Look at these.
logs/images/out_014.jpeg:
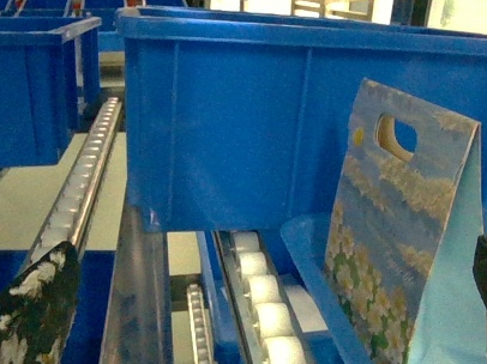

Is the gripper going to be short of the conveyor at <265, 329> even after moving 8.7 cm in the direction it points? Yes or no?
Yes.
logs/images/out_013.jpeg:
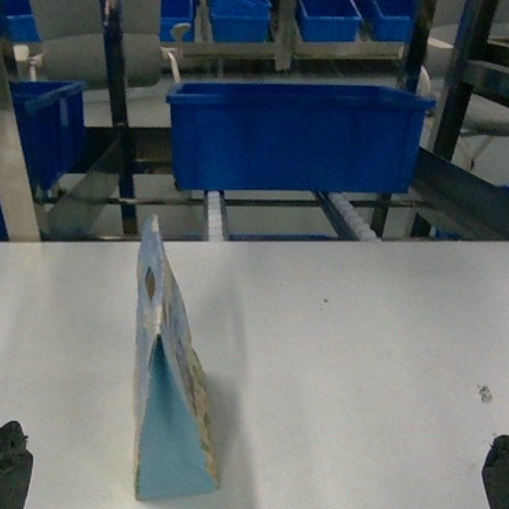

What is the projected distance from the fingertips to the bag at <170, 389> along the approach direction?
17.5 cm.
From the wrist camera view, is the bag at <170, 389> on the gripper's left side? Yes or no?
Yes.
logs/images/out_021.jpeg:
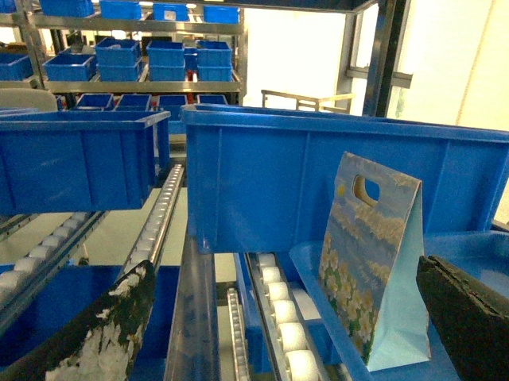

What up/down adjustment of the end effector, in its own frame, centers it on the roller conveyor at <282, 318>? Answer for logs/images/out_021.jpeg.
20.1 cm down.
